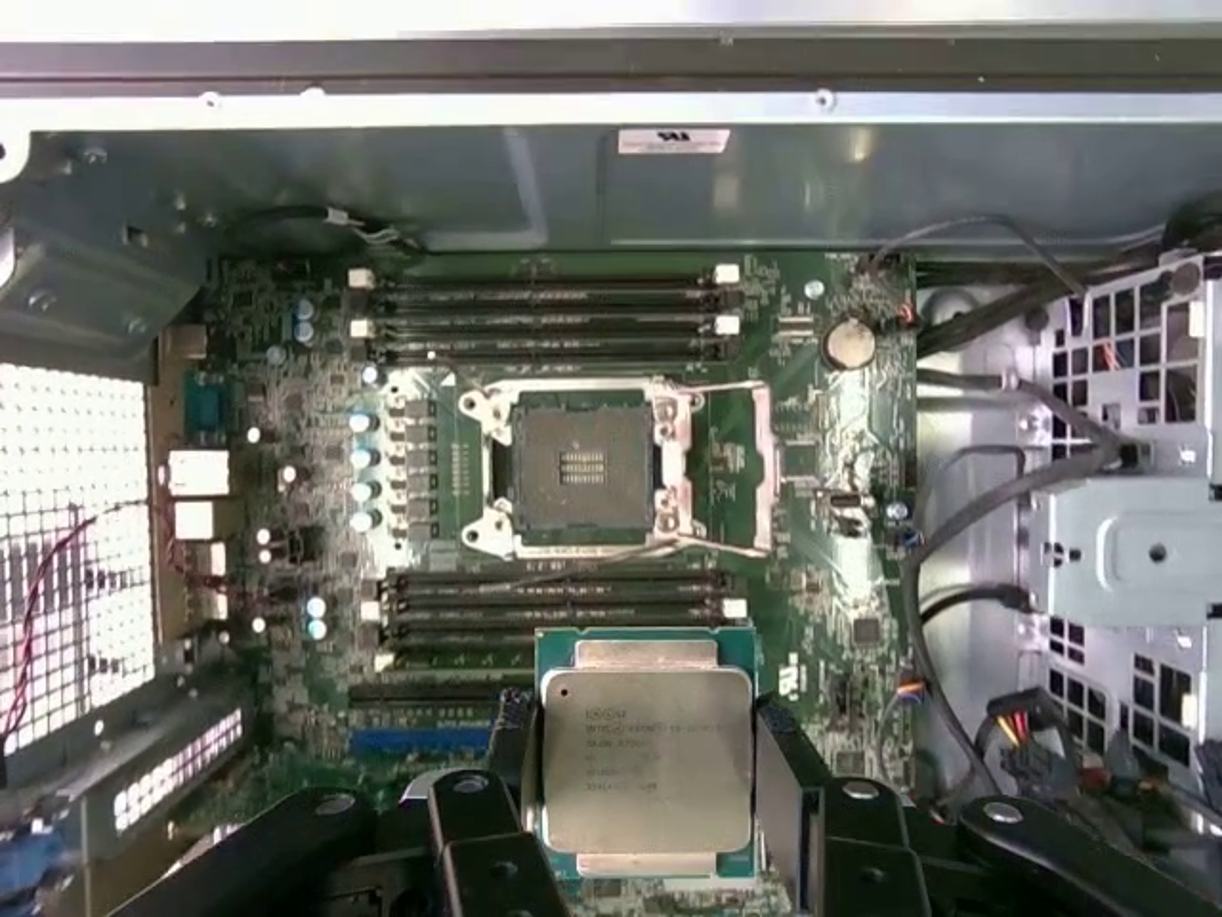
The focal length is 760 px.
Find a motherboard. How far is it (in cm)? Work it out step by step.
Location: (489, 449)
Edge pixels: (225, 540), (912, 523)
Size in the image = √((912 - 225)² + (540 - 523)²) = 687 px
Actual size ≈ 29.1 cm
Distance from the camera = focal length × actual size / size in the image = 760 × 29.1 / 687 = 32.2 cm
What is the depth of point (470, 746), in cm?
31.8
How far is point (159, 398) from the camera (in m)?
0.291
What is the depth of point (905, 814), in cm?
10.8
